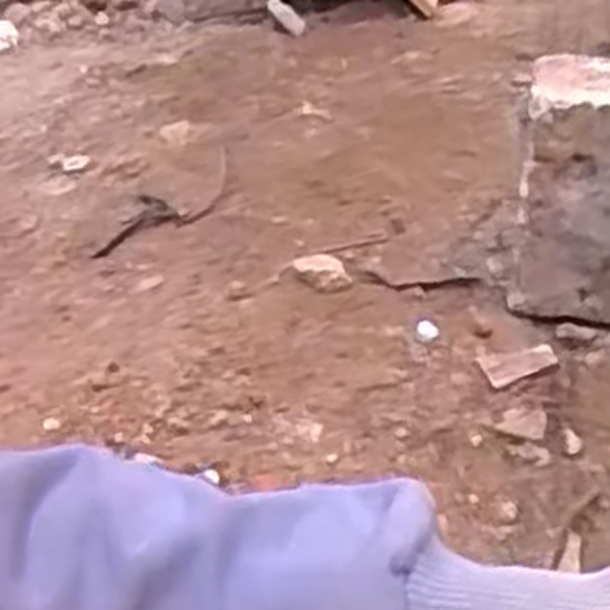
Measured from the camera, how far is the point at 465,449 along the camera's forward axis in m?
0.881

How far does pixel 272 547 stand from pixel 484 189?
2.997ft

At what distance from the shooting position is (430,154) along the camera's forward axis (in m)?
1.281

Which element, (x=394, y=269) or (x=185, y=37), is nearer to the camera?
(x=394, y=269)

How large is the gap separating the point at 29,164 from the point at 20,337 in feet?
1.171

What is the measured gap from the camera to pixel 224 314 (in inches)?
40.60

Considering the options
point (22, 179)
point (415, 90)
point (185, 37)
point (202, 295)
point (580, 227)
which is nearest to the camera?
point (580, 227)

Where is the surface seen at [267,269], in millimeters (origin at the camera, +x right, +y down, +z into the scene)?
(-36, -34, 1084)

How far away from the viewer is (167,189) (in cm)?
121.8

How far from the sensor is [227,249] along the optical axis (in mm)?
1126

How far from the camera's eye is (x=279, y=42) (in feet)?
5.269

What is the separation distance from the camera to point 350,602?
32.3 cm

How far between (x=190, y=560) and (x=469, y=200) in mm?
899

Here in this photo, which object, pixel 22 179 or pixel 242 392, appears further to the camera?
pixel 22 179

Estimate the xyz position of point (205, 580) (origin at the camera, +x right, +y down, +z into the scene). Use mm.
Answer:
(-29, 79, 335)

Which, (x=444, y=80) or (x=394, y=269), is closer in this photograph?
(x=394, y=269)

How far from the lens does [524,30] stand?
61.87 inches

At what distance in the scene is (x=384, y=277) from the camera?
3.526 feet

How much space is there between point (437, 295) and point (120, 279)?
30.1cm

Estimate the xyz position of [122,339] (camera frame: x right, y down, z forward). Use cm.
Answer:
(-15.7, 2.9, 98.4)

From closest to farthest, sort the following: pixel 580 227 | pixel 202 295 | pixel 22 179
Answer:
pixel 580 227, pixel 202 295, pixel 22 179

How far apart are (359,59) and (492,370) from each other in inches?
27.32

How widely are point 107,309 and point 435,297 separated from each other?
0.294m
